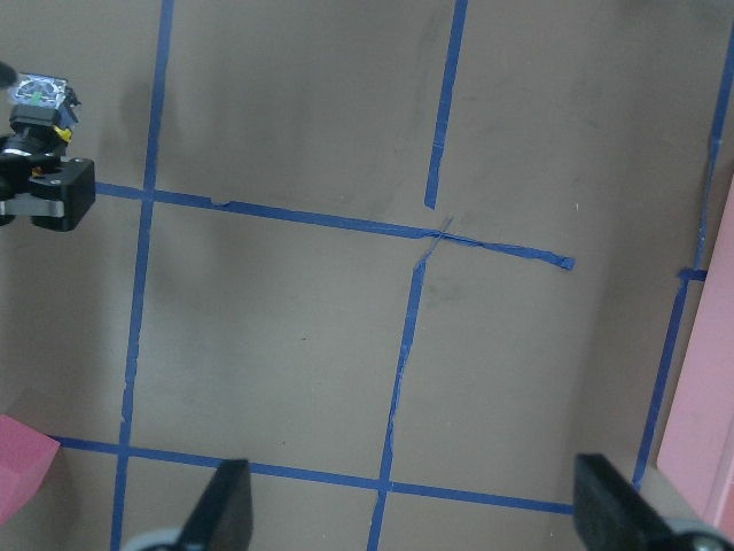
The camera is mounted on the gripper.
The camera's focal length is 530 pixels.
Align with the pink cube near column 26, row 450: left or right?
I'm going with left.
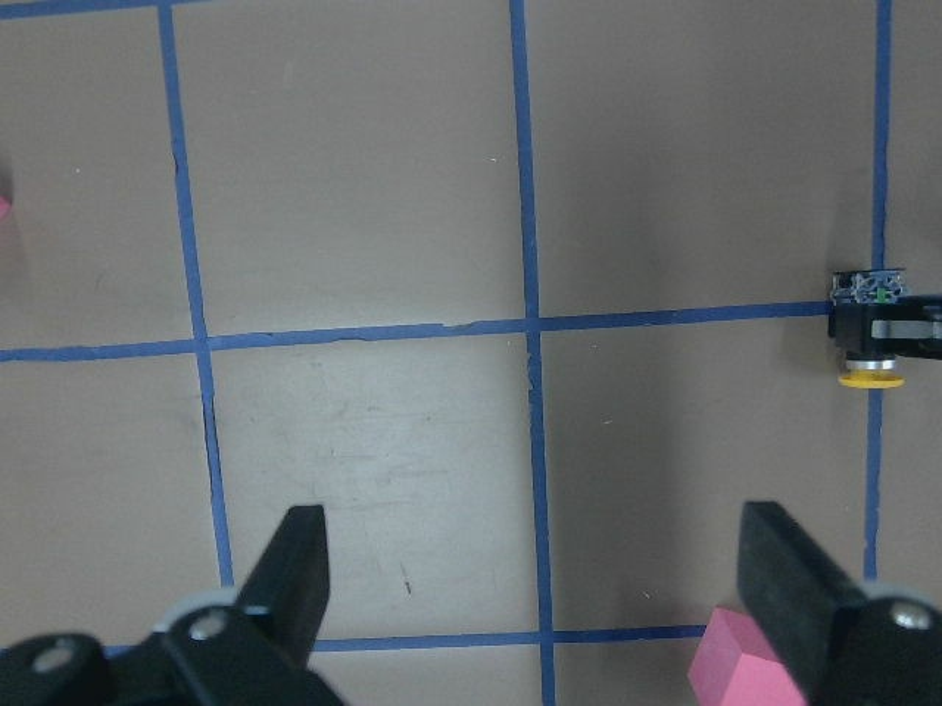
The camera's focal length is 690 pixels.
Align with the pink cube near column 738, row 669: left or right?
I'm going with right.
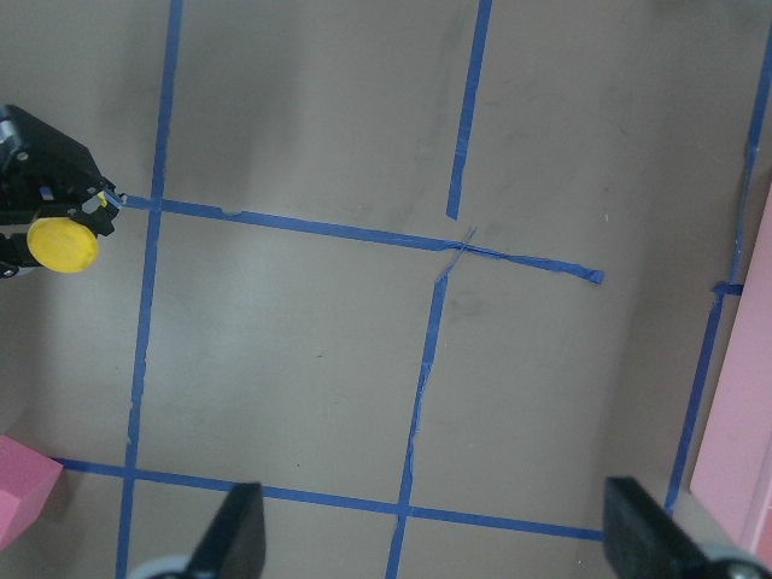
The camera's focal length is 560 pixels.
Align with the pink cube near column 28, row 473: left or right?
I'm going with left.
